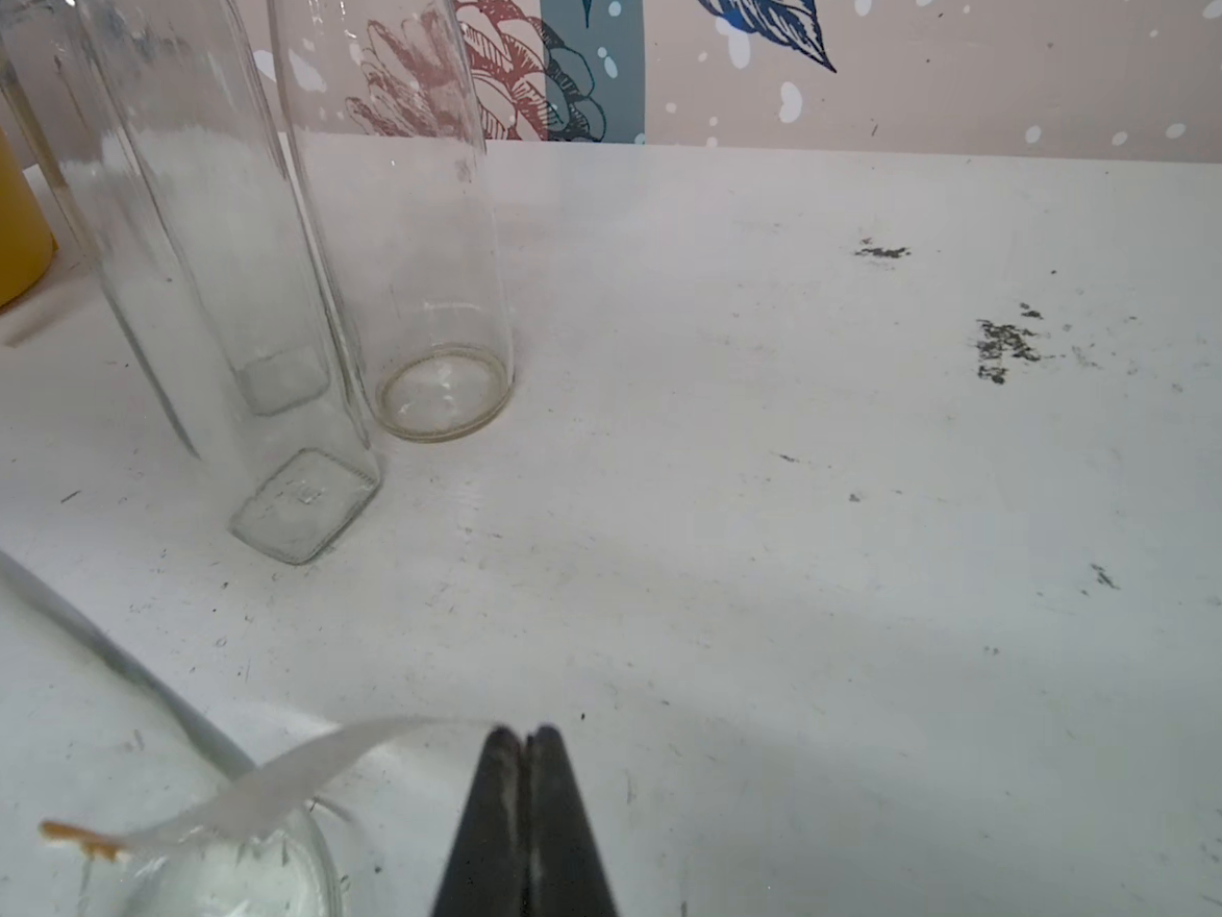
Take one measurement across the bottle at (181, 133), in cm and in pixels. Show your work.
True span ≈ 6.0 cm
Edges: (54, 179), (264, 104)
Span in pixels = sqrt((264 - 54)^2 + (179 - 104)^2) = 223 px
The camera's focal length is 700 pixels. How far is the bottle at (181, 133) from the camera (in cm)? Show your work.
Depth = focal length * true span / span in pixels = 700 * 6.0 / 223 = 18.8 cm
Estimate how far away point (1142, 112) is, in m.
0.465
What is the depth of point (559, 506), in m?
0.286
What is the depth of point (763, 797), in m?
0.196
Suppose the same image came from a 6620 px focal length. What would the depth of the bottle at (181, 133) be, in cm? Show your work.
Depth = focal length * true span / span in pixels = 6620 * 6.0 / 223 = 178.1 cm
